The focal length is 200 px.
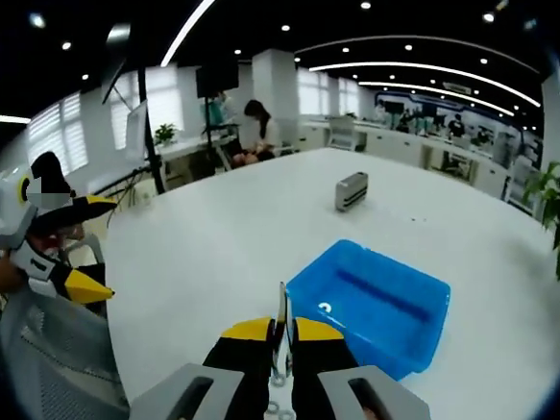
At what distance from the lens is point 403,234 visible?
353 mm

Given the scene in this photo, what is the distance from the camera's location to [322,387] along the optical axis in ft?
0.137

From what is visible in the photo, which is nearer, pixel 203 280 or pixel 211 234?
pixel 203 280

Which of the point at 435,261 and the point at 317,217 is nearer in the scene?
the point at 435,261

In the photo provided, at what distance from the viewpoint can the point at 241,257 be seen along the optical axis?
33.1 centimetres

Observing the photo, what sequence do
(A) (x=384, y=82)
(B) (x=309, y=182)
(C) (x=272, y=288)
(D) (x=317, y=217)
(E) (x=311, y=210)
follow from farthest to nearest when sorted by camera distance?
1. (A) (x=384, y=82)
2. (B) (x=309, y=182)
3. (E) (x=311, y=210)
4. (D) (x=317, y=217)
5. (C) (x=272, y=288)

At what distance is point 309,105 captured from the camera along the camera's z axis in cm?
519.1

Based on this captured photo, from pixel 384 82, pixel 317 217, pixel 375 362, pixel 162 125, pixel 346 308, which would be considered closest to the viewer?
pixel 375 362

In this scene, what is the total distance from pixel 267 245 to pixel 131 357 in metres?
0.288

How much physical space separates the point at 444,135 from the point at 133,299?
5.724 meters

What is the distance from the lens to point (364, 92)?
552.3 centimetres

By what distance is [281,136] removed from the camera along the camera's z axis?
2.252 m

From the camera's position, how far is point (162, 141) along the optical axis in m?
2.521

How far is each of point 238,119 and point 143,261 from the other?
177.2cm

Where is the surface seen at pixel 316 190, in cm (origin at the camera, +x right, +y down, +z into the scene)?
(10.3, -5.5, 56.9)

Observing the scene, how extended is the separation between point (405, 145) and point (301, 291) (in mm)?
2573

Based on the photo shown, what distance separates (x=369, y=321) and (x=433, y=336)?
8.8cm

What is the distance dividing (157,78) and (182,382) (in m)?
4.618

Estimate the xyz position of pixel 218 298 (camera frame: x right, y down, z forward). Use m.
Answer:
(-0.085, 0.120, 0.251)

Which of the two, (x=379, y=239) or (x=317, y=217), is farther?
(x=317, y=217)

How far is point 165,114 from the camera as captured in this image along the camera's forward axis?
3315mm

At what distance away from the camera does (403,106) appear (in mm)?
4057

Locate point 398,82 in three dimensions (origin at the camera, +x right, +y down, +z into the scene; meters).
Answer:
(3.276, -3.637, 4.159)
